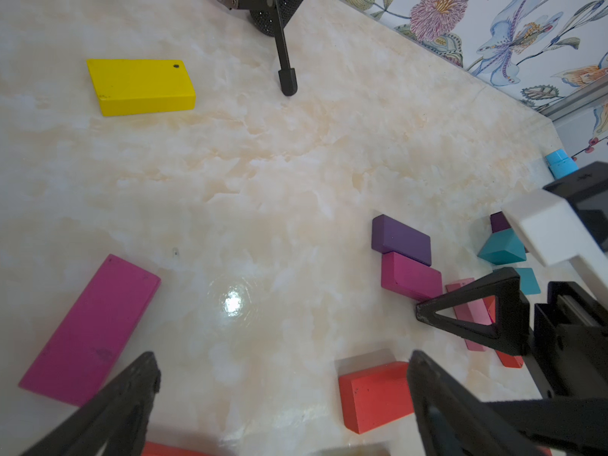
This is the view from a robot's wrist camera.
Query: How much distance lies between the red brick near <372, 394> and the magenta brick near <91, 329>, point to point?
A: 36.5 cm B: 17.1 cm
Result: B
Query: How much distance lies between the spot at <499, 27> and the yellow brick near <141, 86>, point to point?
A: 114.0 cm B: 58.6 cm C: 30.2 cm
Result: B
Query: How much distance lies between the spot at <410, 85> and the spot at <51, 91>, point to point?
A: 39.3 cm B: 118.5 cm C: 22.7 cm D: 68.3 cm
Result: A
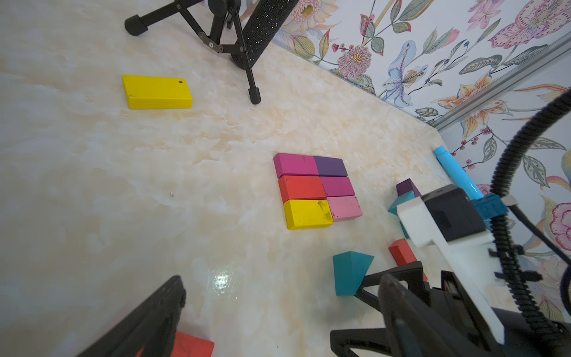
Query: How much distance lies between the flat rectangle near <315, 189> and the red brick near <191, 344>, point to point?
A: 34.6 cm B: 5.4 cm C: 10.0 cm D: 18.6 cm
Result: D
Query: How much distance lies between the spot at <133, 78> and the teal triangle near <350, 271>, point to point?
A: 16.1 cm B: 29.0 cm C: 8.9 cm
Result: B
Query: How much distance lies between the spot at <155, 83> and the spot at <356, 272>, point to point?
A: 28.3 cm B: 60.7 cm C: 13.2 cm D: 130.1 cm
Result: A
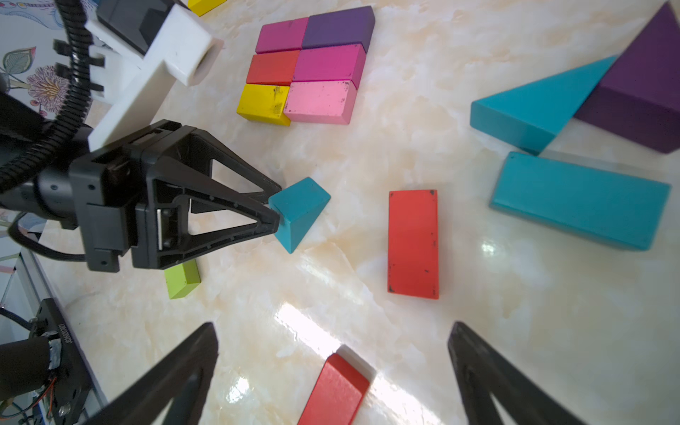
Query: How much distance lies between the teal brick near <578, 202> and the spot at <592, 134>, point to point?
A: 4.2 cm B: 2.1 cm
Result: A
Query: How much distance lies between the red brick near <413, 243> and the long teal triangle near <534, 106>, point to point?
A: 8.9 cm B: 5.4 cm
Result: A
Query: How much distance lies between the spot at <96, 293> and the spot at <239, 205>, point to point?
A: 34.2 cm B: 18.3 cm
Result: A
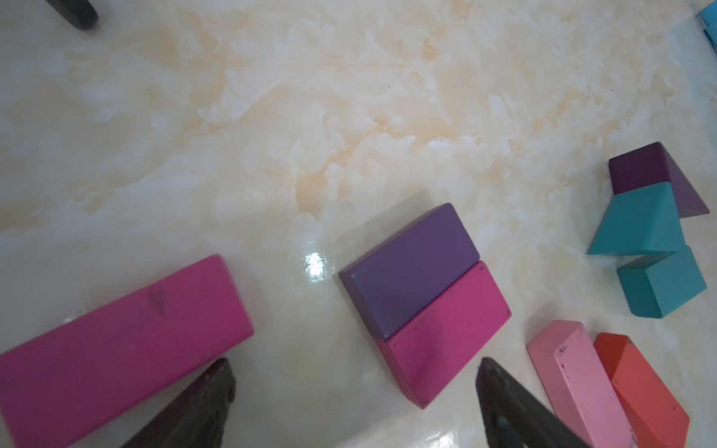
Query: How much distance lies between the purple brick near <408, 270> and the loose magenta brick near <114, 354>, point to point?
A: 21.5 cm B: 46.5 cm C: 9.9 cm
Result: C
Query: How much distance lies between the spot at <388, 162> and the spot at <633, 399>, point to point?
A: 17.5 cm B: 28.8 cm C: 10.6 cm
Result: A
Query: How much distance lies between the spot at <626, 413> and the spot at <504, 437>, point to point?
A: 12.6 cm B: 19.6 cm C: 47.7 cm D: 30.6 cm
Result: A
